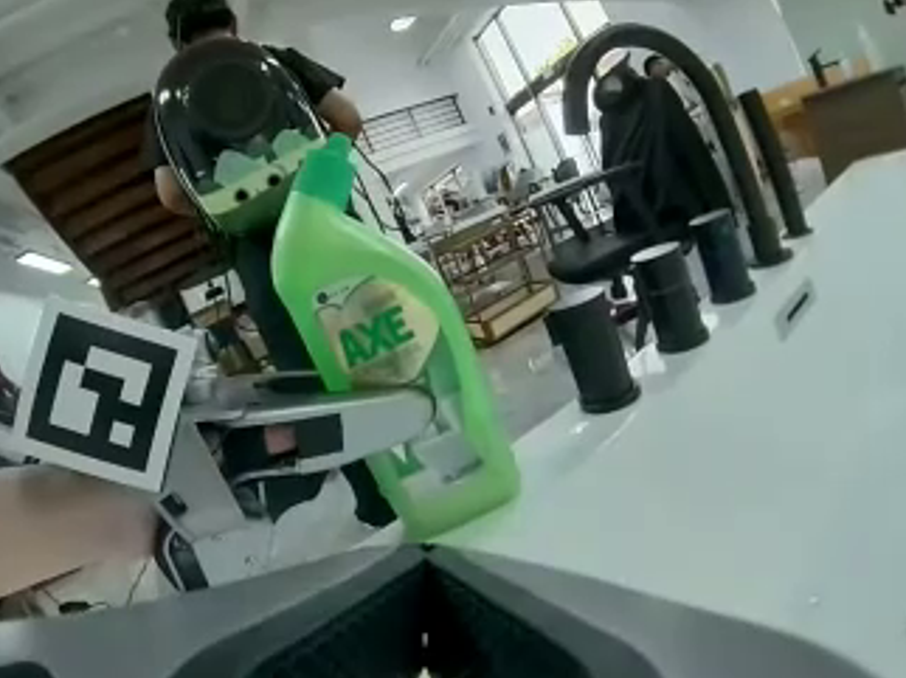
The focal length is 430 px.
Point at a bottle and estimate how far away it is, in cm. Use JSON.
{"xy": [378, 319], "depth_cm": 22.3}
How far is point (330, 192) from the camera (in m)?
0.22
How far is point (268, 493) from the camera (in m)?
0.21
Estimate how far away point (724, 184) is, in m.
1.33
